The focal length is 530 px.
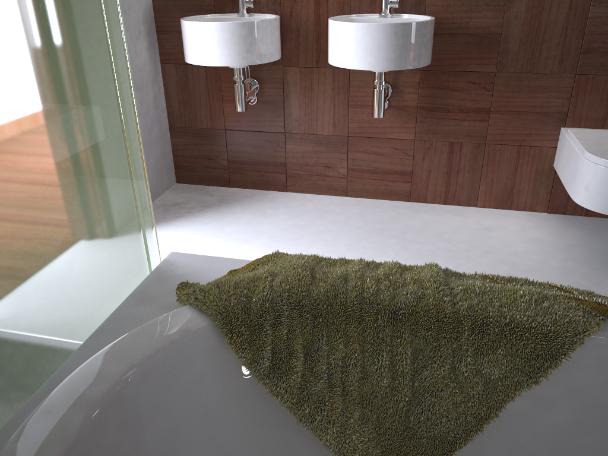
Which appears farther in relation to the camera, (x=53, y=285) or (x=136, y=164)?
(x=136, y=164)

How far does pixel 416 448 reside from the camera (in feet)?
3.26

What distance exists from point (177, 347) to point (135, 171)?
397 millimetres

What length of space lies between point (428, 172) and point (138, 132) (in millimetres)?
1708

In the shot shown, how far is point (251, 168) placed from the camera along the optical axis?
8.97ft

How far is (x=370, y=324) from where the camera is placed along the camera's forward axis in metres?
0.95

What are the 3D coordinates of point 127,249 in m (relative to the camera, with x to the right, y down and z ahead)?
(-0.37, 0.04, 1.09)

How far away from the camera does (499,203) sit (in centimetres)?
250

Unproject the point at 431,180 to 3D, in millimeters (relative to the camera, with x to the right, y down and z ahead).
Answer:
(615, -230, 2529)

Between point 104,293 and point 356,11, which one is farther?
point 356,11

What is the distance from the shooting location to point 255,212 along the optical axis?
8.28ft

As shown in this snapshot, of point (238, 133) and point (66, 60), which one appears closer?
point (66, 60)

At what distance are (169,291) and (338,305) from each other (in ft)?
1.22

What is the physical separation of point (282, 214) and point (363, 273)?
4.87ft

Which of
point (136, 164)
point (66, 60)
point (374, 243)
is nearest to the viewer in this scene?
point (66, 60)

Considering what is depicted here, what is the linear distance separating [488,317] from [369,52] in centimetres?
131

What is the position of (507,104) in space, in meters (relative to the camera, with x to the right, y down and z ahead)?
(0.89, -0.54, 2.30)

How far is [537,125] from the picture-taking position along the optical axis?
2.31m

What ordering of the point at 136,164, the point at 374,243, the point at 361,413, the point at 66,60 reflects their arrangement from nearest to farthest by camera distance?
the point at 66,60
the point at 361,413
the point at 136,164
the point at 374,243

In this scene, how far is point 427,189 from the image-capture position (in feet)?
8.38

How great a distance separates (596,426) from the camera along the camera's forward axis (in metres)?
0.95

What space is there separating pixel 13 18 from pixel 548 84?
82.3 inches

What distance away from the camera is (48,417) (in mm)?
751
